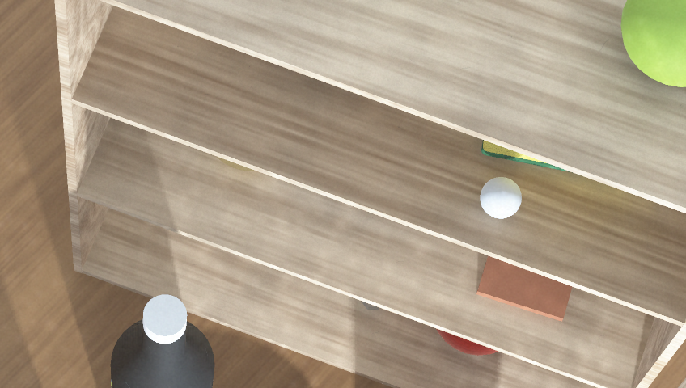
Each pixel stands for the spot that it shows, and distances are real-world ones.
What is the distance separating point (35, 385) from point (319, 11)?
57.0 centimetres

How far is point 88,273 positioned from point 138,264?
4.2cm

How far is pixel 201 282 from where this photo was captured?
5.982 feet

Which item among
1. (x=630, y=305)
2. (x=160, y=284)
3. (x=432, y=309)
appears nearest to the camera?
(x=630, y=305)

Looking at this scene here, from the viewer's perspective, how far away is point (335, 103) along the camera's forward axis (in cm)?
151.0

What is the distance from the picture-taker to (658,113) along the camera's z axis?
4.381 ft

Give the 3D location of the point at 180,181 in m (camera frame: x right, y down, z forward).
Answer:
(-0.123, -0.009, 1.667)

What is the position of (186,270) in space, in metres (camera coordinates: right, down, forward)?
(-0.130, 0.063, 1.826)

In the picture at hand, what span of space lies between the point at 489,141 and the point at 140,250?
1.873 feet

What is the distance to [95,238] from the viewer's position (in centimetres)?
182.5

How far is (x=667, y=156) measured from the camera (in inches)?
52.19

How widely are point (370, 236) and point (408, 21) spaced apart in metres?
0.350

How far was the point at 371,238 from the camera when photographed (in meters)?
1.664

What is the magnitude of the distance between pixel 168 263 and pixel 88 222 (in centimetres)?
9.5

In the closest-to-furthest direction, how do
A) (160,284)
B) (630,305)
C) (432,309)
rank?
(630,305) → (432,309) → (160,284)

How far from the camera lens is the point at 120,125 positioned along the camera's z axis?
167.9cm

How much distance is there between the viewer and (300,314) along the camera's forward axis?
5.974 feet

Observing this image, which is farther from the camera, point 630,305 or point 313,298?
point 313,298

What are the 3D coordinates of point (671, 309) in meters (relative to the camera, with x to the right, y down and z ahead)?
(0.221, 0.077, 1.477)

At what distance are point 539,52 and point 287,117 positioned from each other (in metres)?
0.227

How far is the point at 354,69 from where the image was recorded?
132.8 cm

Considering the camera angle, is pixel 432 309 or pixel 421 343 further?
pixel 421 343

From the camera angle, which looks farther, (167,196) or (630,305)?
(167,196)
